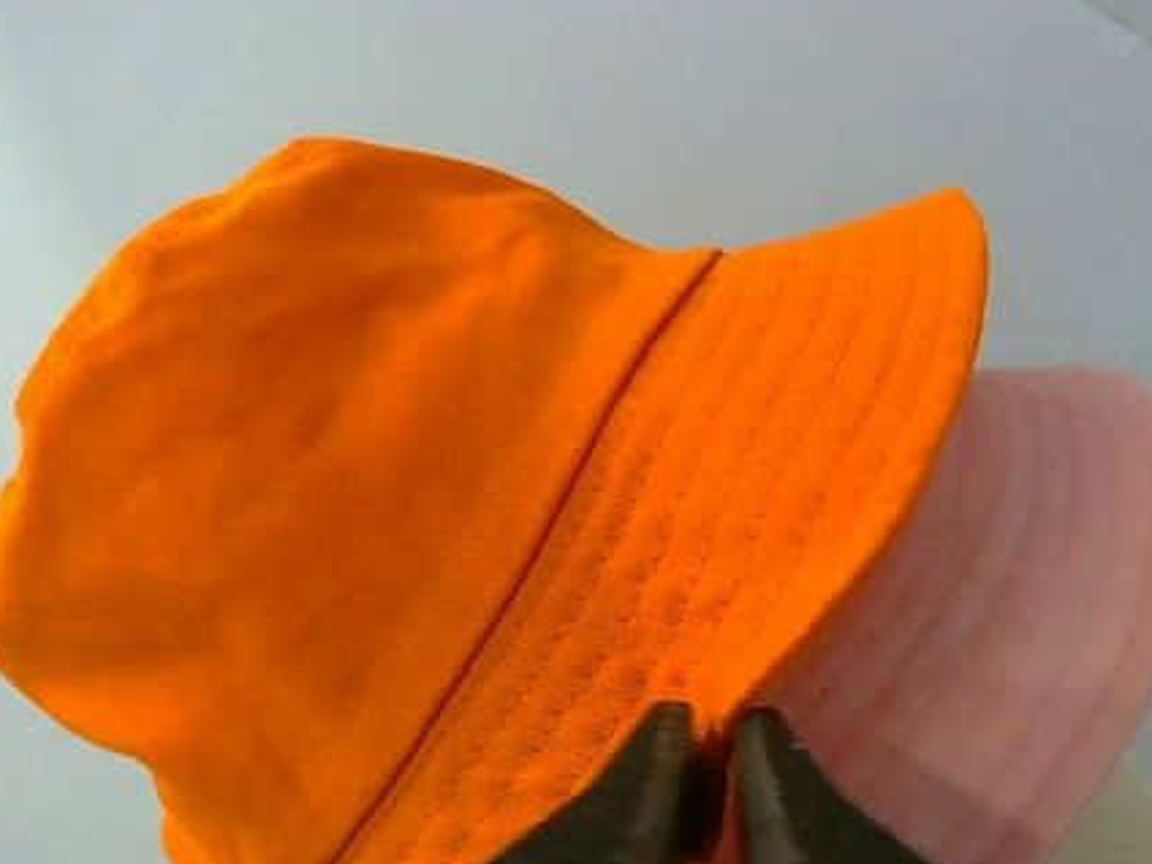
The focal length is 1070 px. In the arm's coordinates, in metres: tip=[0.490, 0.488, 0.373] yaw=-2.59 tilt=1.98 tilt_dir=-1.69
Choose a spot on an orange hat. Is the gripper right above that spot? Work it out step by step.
Orange hat: pixel (417, 476)
Spot straight below the gripper: (696, 710)
Gap right in the image ≈ -0.001 m
Gap up in the image ≈ 0.030 m
Image right, in the arm's axes = (cos(yaw), sin(yaw)) = (cos(-2.59), sin(-2.59)) = (-0.852, -0.524)
Image up, in the arm's axes = (-sin(yaw), cos(yaw)) = (0.524, -0.852)
Move = gap right × image right + gap up × image up = -0.001 × (-0.852, -0.524) + 0.030 × (0.524, -0.852) = (0.017, -0.025) m
Goal = tip + move = (0.490, 0.488) + (0.017, -0.025) = (0.507, 0.463) m
Length of the move = √(0.017² + (-0.025)²) = 0.030 m
Lined up (within 0.02 m)? 0.030 ≥ 0.02, so no
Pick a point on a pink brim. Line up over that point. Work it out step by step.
Pink brim: pixel (979, 686)
Spot straight below the gripper: (696, 710)
Gap right in the image ≈ 0.025 m
Gap up in the image ≈ 0.015 m
Image right, in the arm's axes = (cos(yaw), sin(yaw)) = (cos(-2.59), sin(-2.59)) = (-0.852, -0.524)
Image up, in the arm's axes = (-sin(yaw), cos(yaw)) = (0.524, -0.852)
Move = gap right × image right + gap up × image up = 0.025 × (-0.852, -0.524) + 0.015 × (0.524, -0.852) = (-0.013, -0.026) m
Goal = tip + move = (0.490, 0.488) + (-0.013, -0.026) = (0.477, 0.462) m
Length of the move = √((-0.013)² + (-0.026)²) = 0.029 m
Lined up already (within 0.02 m)? 0.029 ≥ 0.02, so no
